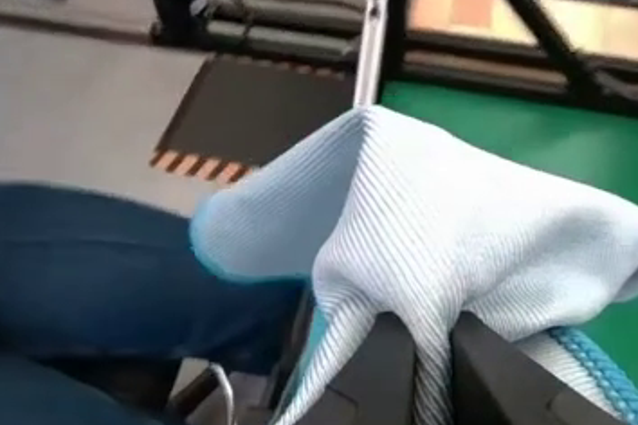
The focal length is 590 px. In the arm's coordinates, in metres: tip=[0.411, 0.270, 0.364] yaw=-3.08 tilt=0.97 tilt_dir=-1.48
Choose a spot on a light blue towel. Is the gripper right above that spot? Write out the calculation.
Light blue towel: at (422, 236)
Going straight down, the gripper lands: below the image
Gap right in the image ≈ 0.001 m
Gap up in the image ≈ 0.018 m
Image right, in the arm's axes = (cos(yaw), sin(yaw)) = (cos(-3.08), sin(-3.08)) = (-0.998, -0.062)
Image up, in the arm's axes = (-sin(yaw), cos(yaw)) = (0.062, -0.998)
Move = gap right * image right + gap up * image up = 0.001 * (-0.998, -0.062) + 0.018 * (0.062, -0.998) = (0.000, -0.018) m
Target = tip + move = (0.411, 0.270) + (0.000, -0.018) = (0.411, 0.252) m
Distance to move = sqrt(0.000^2 + (-0.018)^2) = 0.018 m
Lined up (within 0.02 m)? 0.018 < 0.02, so yes
